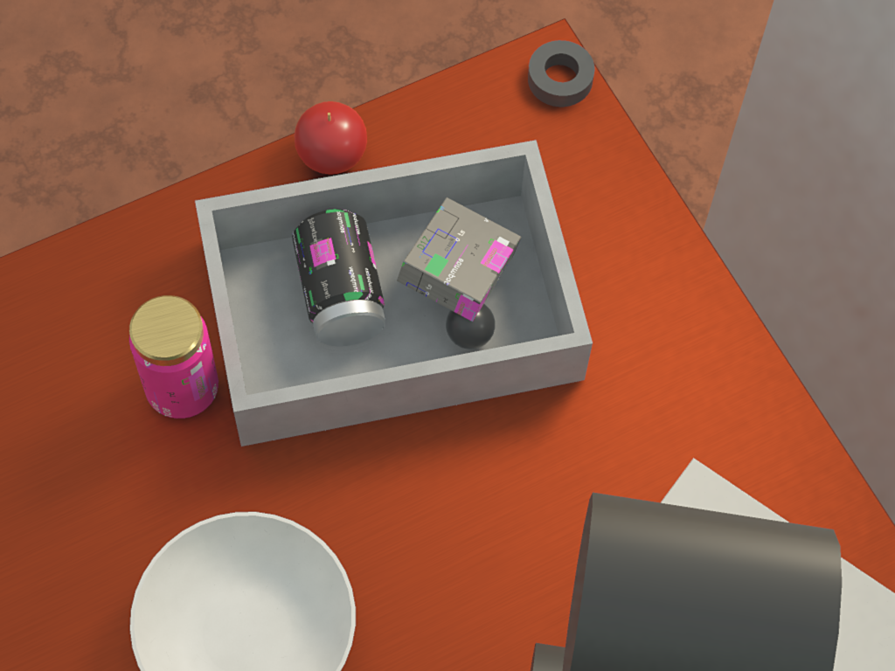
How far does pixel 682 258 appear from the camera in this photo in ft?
5.363

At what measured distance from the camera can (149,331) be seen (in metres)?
1.460

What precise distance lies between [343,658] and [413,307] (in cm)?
33.3

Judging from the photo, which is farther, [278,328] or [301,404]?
[278,328]

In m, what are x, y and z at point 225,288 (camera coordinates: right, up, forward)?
(-0.186, 0.039, 1.528)

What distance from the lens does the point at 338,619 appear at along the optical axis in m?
1.461

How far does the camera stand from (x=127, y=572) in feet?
4.918

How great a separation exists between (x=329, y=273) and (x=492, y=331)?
5.83 inches

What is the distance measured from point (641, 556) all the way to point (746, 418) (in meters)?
0.855

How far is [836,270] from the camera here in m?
2.087

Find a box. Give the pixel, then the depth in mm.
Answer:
[459,259], 1549 mm

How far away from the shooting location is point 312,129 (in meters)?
1.617

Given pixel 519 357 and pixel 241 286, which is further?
pixel 241 286

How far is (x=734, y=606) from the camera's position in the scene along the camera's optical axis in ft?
2.380

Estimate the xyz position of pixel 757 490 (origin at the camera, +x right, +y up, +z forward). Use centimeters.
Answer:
(26.1, -13.1, 154.1)

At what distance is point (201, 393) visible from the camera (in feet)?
5.007

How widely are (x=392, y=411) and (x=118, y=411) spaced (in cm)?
23.4
